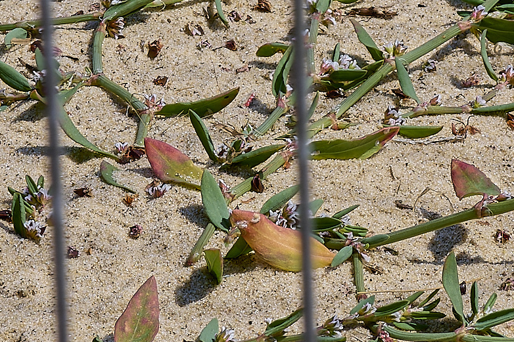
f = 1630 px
(1) Grasp planning: width of the lance-shaped leaf located at [278, 243]? Report lengths in millimeters.
Solution: 9 mm
(2) Between the green leaf located at [137, 323] and the lance-shaped leaf located at [278, 243], what's the distance? Report lengths in millimeters.
Solution: 39 mm
